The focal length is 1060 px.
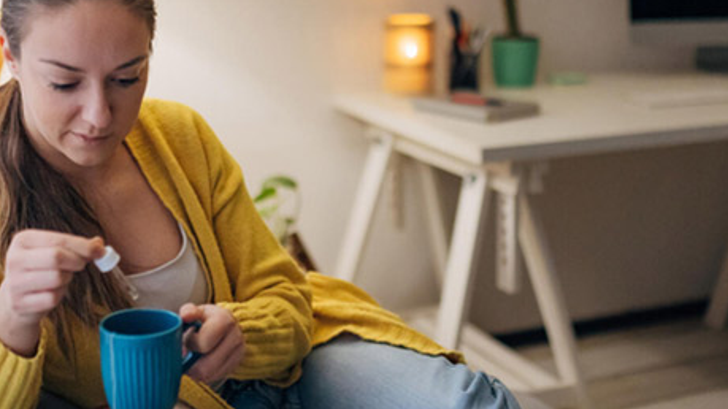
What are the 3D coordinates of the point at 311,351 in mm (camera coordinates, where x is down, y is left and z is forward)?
(190, 68, 1360)

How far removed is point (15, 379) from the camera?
103 centimetres

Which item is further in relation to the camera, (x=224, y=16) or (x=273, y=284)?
(x=224, y=16)

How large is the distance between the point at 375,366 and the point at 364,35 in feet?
3.97

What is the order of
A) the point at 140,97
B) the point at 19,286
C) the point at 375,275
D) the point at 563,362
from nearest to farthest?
the point at 19,286 < the point at 140,97 < the point at 563,362 < the point at 375,275

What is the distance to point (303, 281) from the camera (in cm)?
140

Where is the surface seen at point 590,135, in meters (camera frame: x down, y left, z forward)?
(-0.12, -0.41, 1.91)

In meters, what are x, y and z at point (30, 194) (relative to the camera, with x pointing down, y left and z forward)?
(-0.01, 0.36, 1.15)

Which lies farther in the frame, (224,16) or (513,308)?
(513,308)

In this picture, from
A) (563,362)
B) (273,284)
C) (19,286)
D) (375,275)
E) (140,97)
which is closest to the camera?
(19,286)

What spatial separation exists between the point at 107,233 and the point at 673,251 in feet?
6.55

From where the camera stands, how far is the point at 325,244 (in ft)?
7.96

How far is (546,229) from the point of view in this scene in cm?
265

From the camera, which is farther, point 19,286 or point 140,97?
point 140,97

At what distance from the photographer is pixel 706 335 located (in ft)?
9.13

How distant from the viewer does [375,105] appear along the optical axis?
2224 mm

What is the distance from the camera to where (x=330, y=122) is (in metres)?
2.36

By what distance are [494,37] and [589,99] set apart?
0.30 metres

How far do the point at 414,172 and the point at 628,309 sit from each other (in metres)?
0.78

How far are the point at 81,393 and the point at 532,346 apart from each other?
5.37 feet

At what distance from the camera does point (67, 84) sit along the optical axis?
108 cm

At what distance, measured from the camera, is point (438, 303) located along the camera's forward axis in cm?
261

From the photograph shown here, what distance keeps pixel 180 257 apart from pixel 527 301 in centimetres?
159
